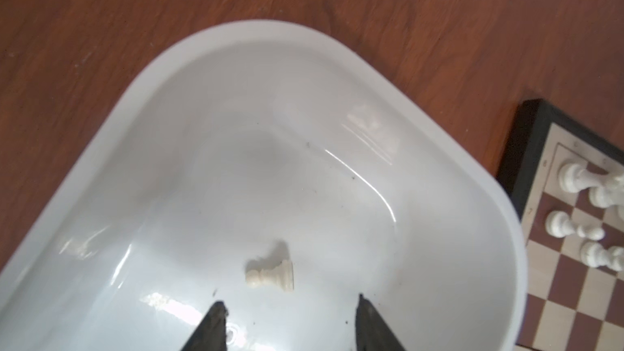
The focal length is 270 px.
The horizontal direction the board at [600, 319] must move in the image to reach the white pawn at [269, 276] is left.
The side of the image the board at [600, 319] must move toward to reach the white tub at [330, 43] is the left.
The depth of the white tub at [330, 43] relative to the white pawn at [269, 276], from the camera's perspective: closer.
